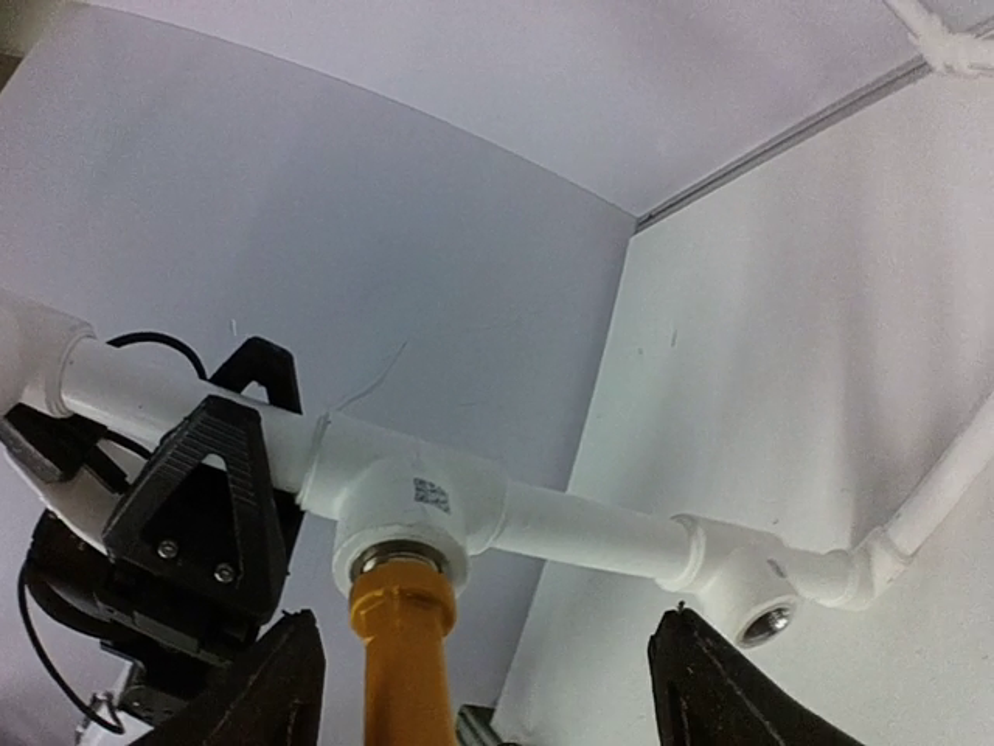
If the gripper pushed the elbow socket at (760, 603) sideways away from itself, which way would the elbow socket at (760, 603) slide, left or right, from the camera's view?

Right

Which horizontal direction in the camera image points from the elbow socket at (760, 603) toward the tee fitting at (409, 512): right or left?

Left

